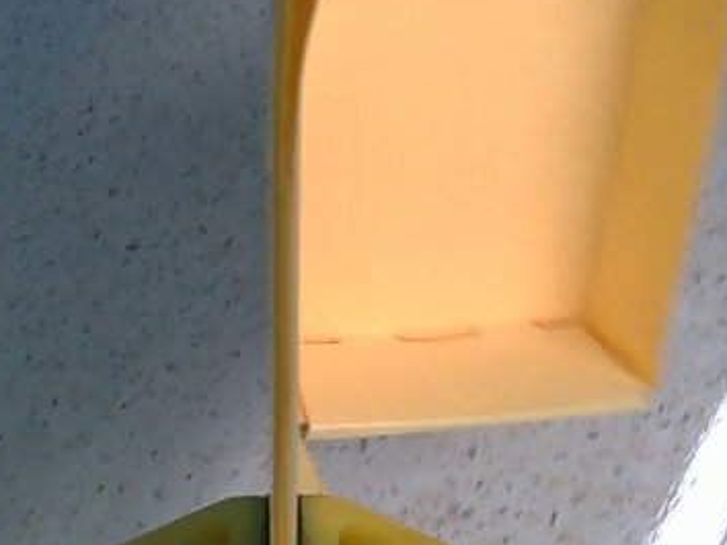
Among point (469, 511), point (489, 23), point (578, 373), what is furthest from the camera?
point (469, 511)

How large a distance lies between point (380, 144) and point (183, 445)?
142mm

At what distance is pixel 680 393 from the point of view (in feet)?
1.024

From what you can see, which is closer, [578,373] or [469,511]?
[578,373]

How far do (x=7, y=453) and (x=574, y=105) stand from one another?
23.2 centimetres

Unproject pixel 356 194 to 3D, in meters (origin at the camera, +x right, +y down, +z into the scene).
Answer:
(-0.002, -0.022, 0.228)

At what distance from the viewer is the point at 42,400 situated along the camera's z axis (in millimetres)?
296

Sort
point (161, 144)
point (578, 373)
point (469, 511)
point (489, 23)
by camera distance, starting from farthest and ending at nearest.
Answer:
point (161, 144) → point (469, 511) → point (578, 373) → point (489, 23)

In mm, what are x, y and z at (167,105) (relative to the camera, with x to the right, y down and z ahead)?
(-84, -72, 335)

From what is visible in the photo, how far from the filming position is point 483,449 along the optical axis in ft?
0.989

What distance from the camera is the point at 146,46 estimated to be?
34.3 centimetres

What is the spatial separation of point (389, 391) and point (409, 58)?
0.091 meters

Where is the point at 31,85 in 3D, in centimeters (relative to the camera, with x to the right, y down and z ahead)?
(-14.5, -8.2, 33.4)

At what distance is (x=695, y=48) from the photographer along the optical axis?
212mm

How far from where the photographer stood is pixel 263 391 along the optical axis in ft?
0.993

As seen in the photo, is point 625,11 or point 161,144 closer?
point 625,11

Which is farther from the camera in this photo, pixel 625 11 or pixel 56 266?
pixel 56 266

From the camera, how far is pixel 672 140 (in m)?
0.223

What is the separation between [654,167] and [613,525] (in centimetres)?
13.7

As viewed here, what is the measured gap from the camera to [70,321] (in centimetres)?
30.5

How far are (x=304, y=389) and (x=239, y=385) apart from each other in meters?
0.087

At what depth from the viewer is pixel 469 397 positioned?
0.228 metres
